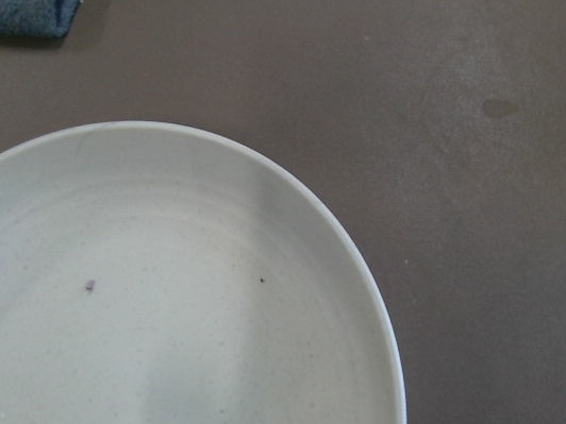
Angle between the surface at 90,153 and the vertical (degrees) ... 35°
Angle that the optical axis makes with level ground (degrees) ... 68°
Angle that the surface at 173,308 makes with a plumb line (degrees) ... 89°
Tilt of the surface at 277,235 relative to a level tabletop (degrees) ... 33°
